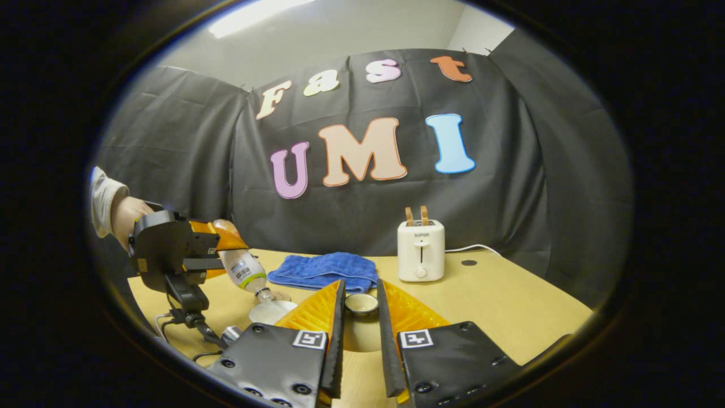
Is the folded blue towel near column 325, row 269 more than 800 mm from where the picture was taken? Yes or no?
no

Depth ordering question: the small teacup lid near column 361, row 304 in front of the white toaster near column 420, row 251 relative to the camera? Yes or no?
yes

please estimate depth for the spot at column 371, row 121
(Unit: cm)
~74.8 cm

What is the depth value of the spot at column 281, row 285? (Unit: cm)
~42.5 cm

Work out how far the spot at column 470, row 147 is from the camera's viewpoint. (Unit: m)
~0.597 m

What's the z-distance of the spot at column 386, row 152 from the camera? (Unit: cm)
~72.6 cm

